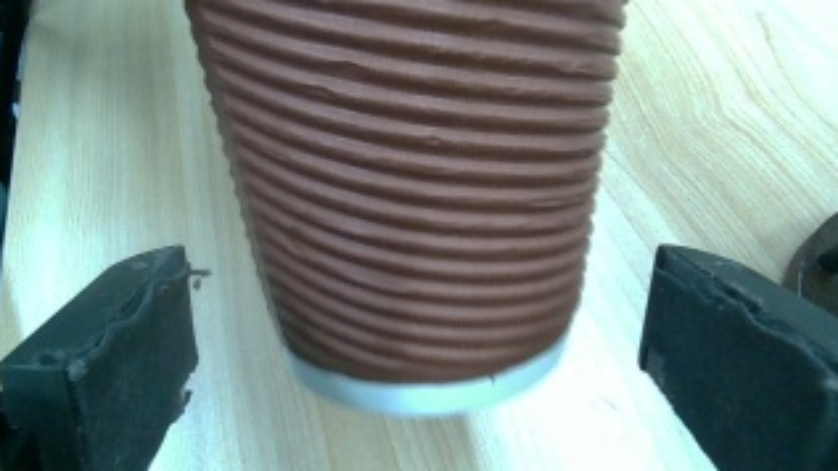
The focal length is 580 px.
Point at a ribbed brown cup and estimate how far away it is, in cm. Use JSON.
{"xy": [408, 48], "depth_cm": 7.4}
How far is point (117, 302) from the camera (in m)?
0.076
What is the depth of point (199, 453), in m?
0.187
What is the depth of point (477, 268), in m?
0.086
